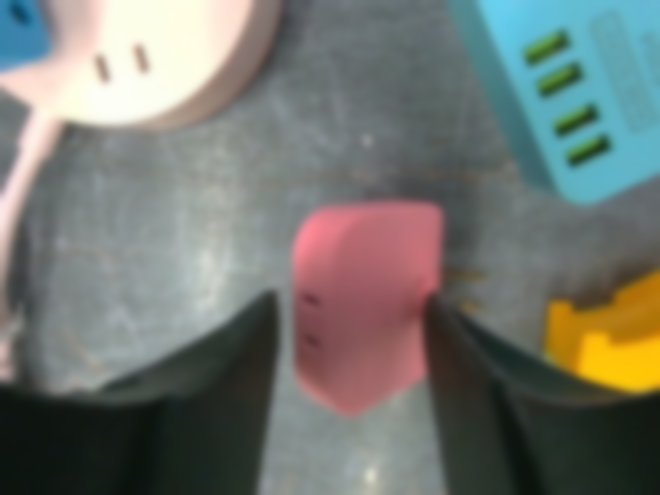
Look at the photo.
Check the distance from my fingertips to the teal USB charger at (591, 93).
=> 94 mm.
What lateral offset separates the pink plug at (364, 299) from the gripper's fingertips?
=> 4 mm right.
